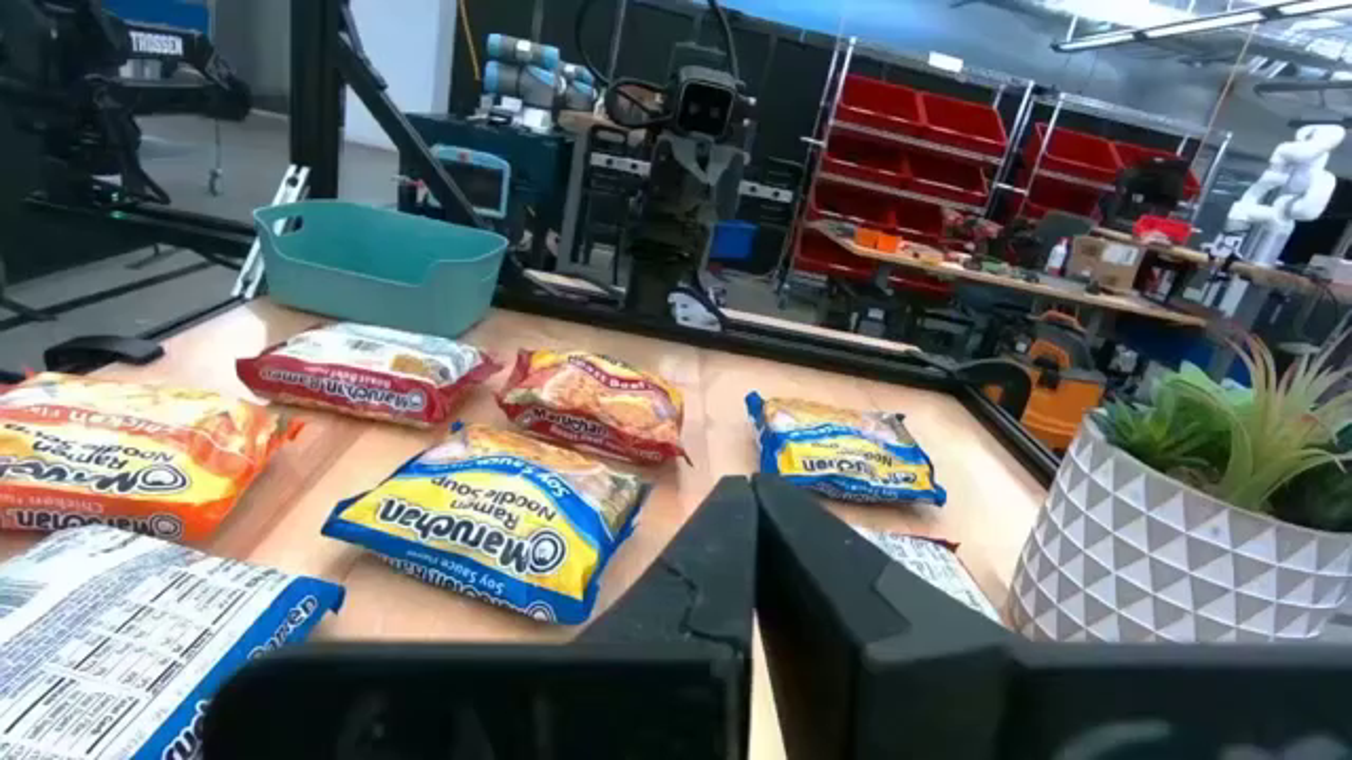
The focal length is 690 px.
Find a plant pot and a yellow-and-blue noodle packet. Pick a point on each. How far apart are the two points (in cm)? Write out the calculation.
Plant pot: at (1152, 566), depth: about 31.9 cm
Yellow-and-blue noodle packet: at (499, 516), depth: about 33.4 cm
Gap across the image: about 31.1 cm
Depth gap = 33.4 - 31.9 = 1.5 cm
Straight-line distance = sqrt(gap across the image^2 + depth gap^2) = sqrt(31.1^2 + 1.5^2) = 31.1 cm
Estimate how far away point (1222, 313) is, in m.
3.081
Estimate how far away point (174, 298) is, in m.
2.844
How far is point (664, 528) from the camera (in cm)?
41.5
